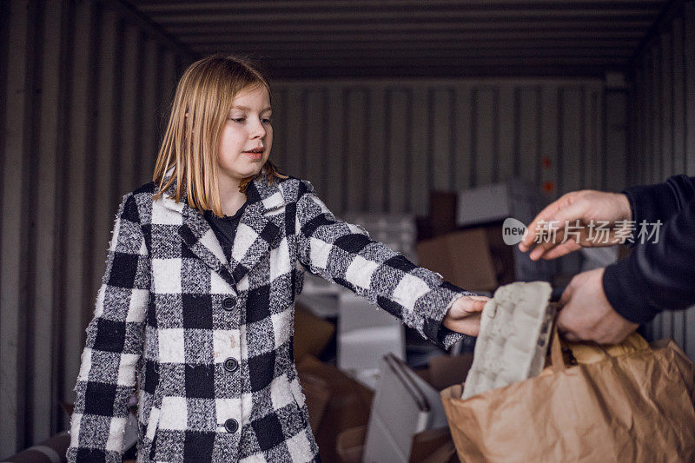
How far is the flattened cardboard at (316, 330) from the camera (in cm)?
360.6
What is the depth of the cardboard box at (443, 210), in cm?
426.6
